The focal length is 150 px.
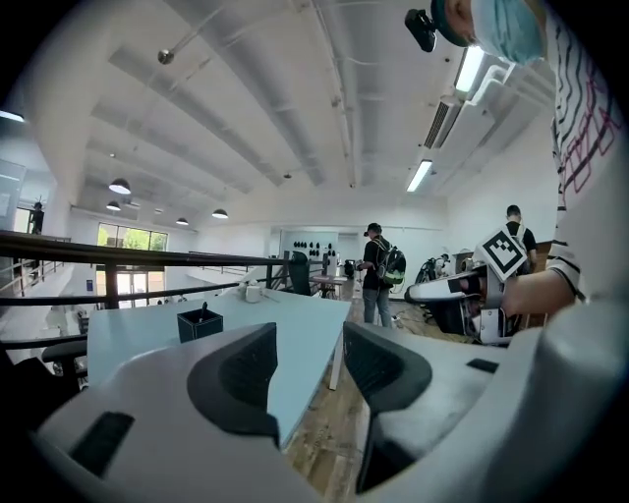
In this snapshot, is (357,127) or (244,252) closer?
(357,127)

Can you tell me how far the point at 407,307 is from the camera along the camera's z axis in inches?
128.20

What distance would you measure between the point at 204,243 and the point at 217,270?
149.3 cm

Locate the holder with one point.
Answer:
(200,324)

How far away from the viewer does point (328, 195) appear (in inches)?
198.74

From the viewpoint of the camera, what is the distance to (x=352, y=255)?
627.3 centimetres

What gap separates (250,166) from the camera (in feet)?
13.781

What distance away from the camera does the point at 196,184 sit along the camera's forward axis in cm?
437.5

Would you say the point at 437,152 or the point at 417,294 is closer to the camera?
the point at 417,294

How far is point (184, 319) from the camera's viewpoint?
0.283 metres

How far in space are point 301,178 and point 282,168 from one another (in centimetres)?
77.3

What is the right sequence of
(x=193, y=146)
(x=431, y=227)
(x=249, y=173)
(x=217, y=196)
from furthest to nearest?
(x=217, y=196), (x=249, y=173), (x=431, y=227), (x=193, y=146)

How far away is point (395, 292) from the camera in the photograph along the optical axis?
4078mm

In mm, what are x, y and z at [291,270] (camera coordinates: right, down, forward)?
(-285, 246, 1827)

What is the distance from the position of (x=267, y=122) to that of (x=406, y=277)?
545.7 cm

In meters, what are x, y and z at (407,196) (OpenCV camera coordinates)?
(3.040, -1.769, 4.225)

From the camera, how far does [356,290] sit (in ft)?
14.589

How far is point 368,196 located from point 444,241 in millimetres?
2863
